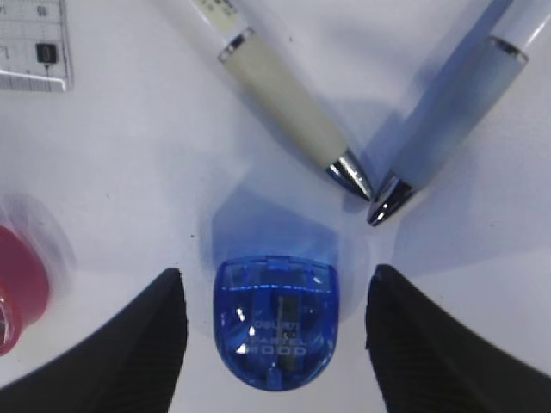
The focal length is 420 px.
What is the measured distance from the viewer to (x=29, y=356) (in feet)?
0.511

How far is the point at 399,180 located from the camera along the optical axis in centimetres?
11.4

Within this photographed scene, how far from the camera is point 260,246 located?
133mm

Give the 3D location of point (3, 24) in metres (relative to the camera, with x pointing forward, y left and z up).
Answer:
(0.112, 0.072, 0.044)

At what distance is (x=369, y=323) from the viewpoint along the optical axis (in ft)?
0.379

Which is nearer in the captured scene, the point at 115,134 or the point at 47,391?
the point at 47,391

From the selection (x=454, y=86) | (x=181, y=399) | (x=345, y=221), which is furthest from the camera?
(x=181, y=399)

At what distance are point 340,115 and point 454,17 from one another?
0.036 metres

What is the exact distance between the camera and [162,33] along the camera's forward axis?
0.367 feet

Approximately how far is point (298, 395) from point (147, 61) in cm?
12.4

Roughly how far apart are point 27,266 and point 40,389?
0.260 ft

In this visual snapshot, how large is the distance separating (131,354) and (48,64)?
82 mm

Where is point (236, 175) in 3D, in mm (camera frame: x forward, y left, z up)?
(125, 12, 4)

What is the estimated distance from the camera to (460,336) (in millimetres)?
81

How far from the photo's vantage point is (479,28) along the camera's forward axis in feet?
0.351

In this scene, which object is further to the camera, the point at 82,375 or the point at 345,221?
the point at 345,221

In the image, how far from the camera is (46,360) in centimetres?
15.6
